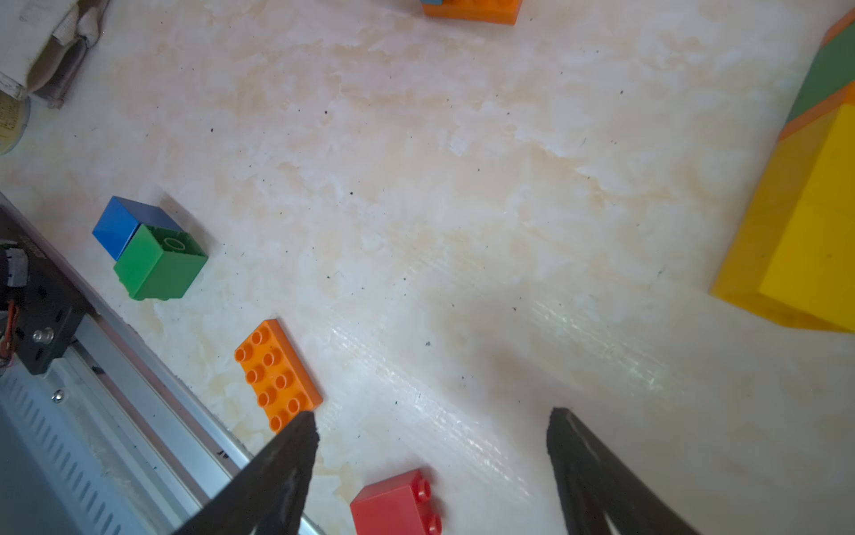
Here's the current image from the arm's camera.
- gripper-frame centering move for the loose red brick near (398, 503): 2 centimeters to the left, 9 centimeters down
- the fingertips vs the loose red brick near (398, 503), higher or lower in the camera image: higher
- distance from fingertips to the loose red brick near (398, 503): 9 centimeters
